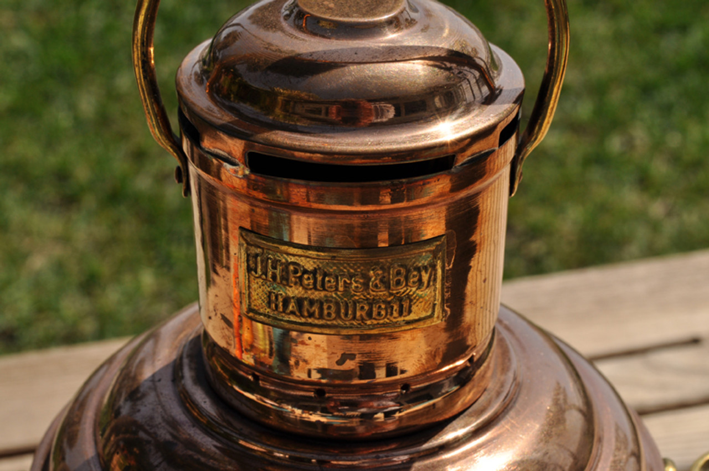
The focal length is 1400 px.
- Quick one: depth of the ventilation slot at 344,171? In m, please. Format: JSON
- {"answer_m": 0.451}
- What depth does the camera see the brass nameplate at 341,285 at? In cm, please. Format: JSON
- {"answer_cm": 46.9}
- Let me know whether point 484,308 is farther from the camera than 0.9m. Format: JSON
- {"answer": false}
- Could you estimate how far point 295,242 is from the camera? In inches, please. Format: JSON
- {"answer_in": 18.3}
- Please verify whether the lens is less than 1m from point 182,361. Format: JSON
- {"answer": true}
